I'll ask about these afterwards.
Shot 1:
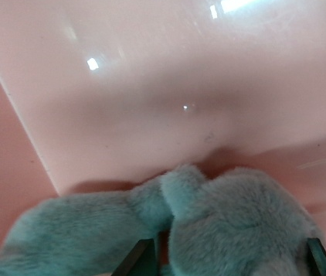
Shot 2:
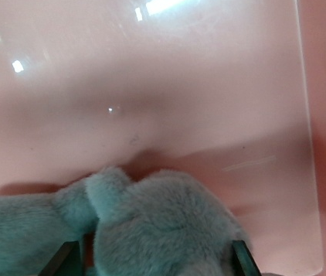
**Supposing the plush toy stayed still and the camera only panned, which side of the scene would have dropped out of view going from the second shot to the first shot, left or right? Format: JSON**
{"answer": "right"}

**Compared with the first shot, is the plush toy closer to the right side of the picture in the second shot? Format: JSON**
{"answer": "no"}

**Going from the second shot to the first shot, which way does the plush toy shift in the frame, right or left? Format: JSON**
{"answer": "right"}

